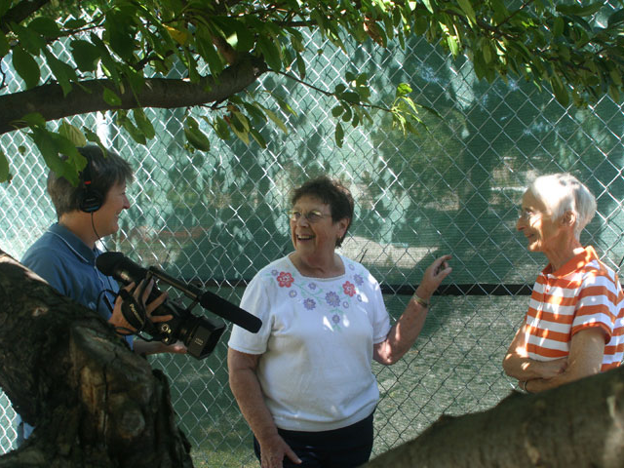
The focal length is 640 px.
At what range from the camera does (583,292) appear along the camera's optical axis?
2.13 metres

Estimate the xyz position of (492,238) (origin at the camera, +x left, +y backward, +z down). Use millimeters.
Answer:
(-806, -2821, 20)

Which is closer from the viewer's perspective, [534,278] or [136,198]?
[534,278]

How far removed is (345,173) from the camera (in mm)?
3208

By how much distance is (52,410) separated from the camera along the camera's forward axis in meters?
1.11

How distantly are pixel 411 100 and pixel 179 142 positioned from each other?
1587 mm

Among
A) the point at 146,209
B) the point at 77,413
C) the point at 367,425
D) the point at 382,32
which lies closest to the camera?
the point at 77,413

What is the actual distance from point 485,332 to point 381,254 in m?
0.62

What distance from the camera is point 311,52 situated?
3343 millimetres

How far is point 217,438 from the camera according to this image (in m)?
3.60

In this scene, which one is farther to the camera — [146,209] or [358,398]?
[146,209]

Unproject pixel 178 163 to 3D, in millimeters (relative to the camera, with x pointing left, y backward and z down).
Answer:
(788, -3793, -419)

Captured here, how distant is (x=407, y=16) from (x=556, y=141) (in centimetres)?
111

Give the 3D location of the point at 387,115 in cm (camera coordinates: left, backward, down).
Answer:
(-37, -311, -58)

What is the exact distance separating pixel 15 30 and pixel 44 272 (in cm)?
113

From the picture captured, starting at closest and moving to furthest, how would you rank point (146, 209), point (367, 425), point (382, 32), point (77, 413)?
point (77, 413) < point (382, 32) < point (367, 425) < point (146, 209)

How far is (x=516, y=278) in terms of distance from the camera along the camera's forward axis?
2.78 metres

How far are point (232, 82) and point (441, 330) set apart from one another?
1515mm

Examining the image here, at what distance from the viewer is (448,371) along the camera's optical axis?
116 inches

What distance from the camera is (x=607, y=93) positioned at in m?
2.60

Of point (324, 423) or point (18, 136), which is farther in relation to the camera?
point (18, 136)

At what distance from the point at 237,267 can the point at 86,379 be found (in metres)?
2.47

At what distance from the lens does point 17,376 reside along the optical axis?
1.21m
